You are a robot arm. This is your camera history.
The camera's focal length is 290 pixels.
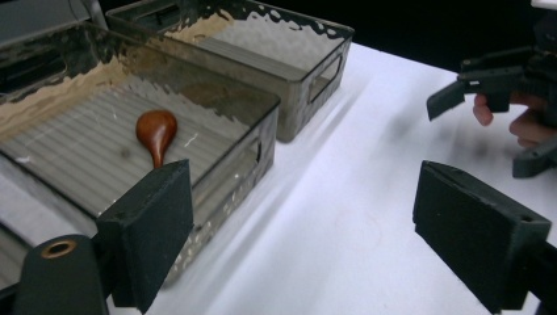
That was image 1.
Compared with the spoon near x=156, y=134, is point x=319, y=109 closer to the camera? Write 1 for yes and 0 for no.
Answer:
0
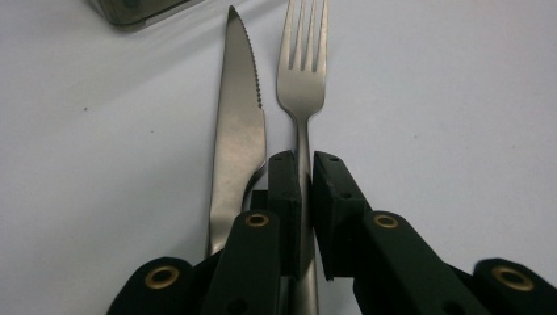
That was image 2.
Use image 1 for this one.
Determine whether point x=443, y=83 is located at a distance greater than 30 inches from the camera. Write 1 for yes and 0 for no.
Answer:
0
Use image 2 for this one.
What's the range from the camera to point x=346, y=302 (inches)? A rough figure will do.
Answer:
Looks like 4 inches.
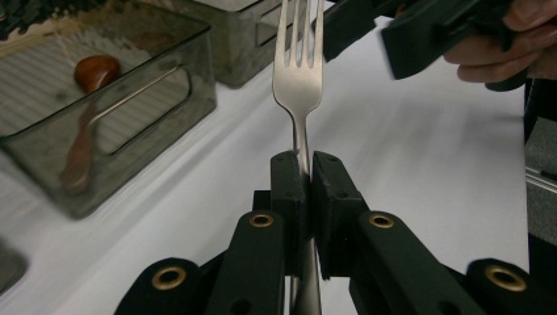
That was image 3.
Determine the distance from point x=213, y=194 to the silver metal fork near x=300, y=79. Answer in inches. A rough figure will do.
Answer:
Approximately 5 inches.
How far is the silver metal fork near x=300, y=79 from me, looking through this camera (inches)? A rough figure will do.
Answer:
The depth is 5 inches.
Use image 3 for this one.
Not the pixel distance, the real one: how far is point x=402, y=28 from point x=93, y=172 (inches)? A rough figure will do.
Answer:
That's roughly 7 inches.
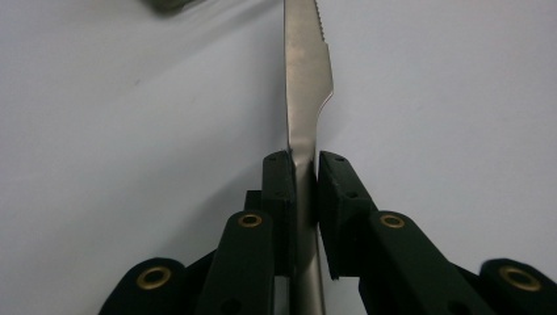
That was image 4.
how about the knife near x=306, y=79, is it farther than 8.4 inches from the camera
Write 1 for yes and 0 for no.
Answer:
0
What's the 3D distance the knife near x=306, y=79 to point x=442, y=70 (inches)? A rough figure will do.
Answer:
Roughly 4 inches.
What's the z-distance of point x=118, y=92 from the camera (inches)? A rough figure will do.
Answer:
Close to 6 inches.
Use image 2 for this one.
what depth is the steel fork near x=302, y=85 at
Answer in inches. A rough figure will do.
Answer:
Depth: 5 inches.
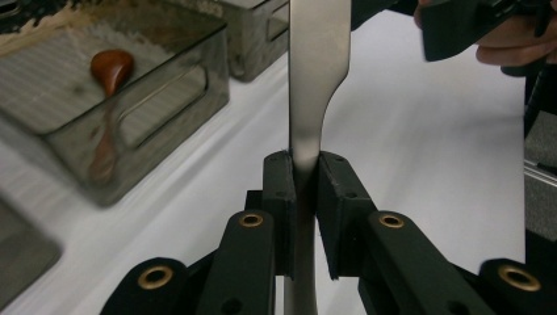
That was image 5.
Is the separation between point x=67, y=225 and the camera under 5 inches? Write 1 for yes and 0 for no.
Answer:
0
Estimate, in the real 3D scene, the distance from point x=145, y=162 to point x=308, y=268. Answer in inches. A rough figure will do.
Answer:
Roughly 6 inches in a straight line.
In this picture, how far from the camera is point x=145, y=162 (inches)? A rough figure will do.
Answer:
The camera is 8 inches from point x=145, y=162.
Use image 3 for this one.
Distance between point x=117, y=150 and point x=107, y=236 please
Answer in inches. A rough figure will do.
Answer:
Around 2 inches, point to point.
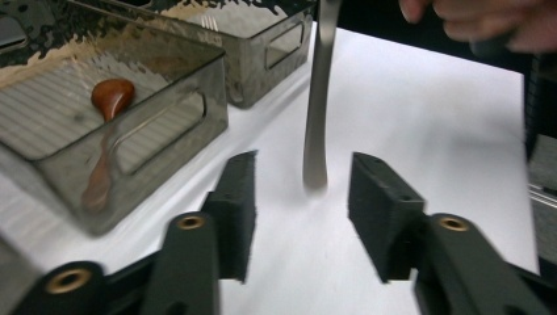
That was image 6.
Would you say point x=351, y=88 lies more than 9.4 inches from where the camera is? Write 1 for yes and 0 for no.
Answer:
1
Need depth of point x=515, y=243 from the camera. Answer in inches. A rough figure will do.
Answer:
About 8 inches from the camera.
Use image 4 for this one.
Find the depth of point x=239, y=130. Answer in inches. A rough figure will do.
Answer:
I'd estimate 6 inches.
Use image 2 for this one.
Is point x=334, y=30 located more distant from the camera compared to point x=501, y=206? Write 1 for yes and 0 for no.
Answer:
1
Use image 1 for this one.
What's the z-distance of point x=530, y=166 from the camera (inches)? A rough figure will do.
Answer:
Around 8 inches.
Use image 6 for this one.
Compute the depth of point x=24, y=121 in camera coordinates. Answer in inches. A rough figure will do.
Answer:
About 11 inches.
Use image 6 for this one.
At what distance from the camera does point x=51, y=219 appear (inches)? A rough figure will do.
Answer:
It's roughly 8 inches from the lens.
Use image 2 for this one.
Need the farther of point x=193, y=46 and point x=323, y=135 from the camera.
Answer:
point x=193, y=46
